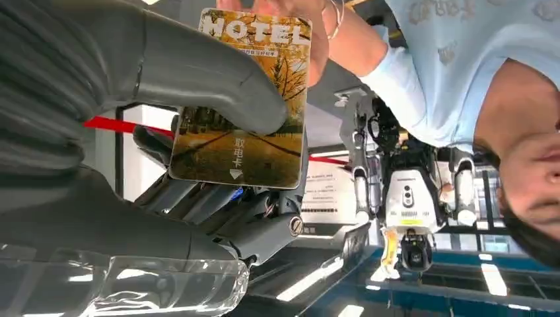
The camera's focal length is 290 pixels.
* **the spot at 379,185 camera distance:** 1.87 metres
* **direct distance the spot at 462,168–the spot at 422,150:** 0.24 metres
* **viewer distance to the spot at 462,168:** 1.64 metres
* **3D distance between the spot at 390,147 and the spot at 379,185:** 0.26 metres
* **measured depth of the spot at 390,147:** 1.84 metres
